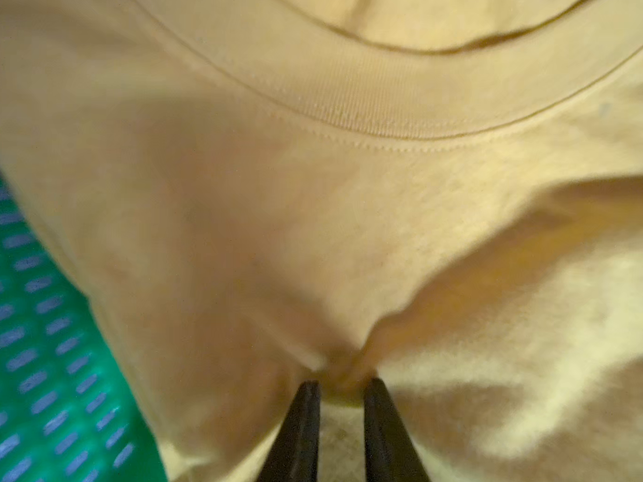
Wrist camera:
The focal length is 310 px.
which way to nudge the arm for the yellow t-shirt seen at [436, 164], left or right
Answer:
right
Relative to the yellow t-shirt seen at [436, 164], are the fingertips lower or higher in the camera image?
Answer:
lower
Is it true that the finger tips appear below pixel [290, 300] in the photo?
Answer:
yes
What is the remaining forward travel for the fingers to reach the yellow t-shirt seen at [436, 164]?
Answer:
0.028 m
